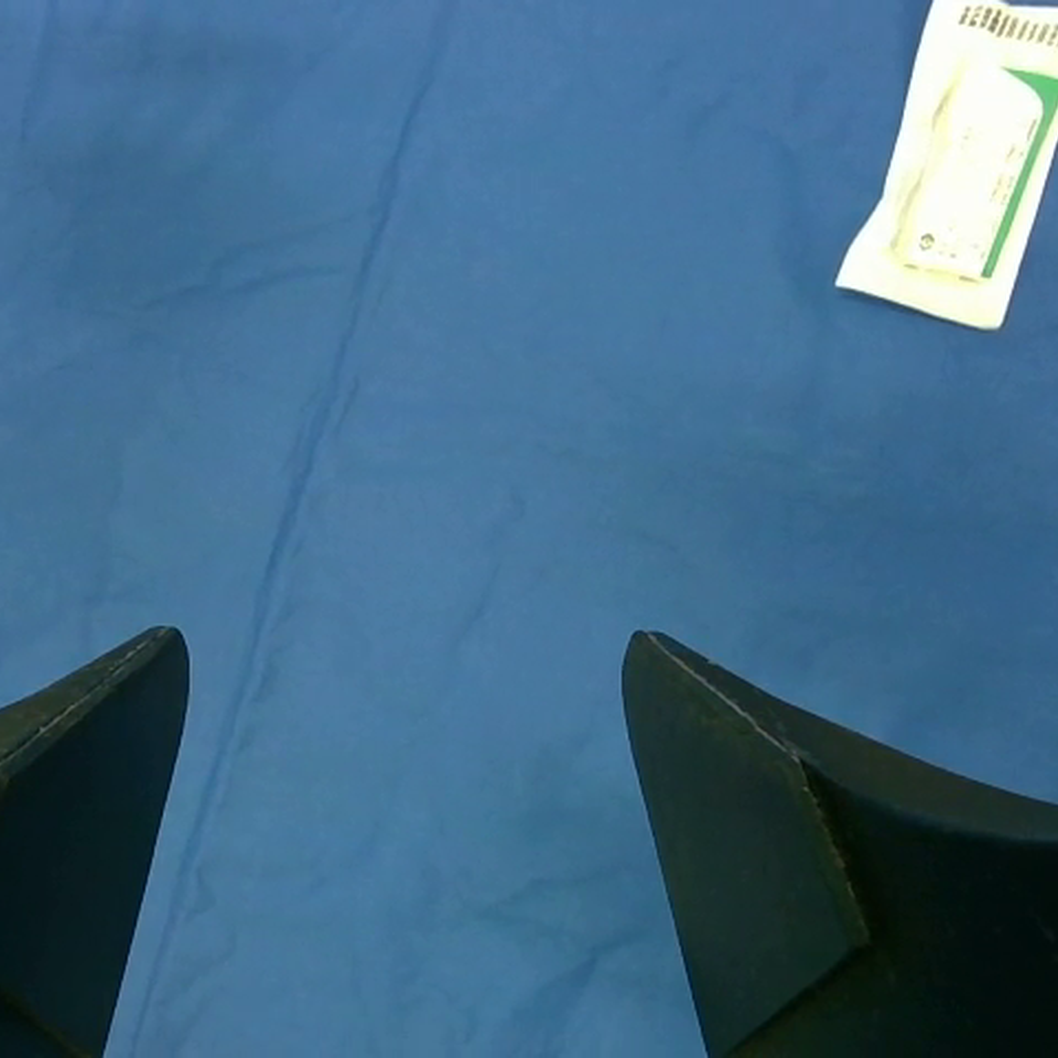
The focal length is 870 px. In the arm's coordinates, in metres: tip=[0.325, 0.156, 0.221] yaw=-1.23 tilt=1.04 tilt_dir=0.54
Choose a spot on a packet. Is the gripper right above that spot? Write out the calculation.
Packet: pixel (962, 164)
Spot straight below the gripper: (570, 644)
Offset right in the picture ~ 0.156 m
Offset up in the picture ~ 0.181 m
Picture right, in the arm's axes = (cos(yaw), sin(yaw)) = (cos(-1.23), sin(-1.23)) = (0.334, -0.942)
Picture up, in the arm's axes = (-sin(yaw), cos(yaw)) = (0.942, 0.334)
Move = offset right * picture right + offset up * picture up = 0.156 * (0.334, -0.942) + 0.181 * (0.942, 0.334) = (0.223, -0.086) m
Target = tip + move = (0.325, 0.156) + (0.223, -0.086) = (0.548, 0.070) m
Distance to move = sqrt(0.223**2 + (-0.086)**2) = 0.239 m
Lined up (within 0.02 m)? 0.239 >= 0.02, so no
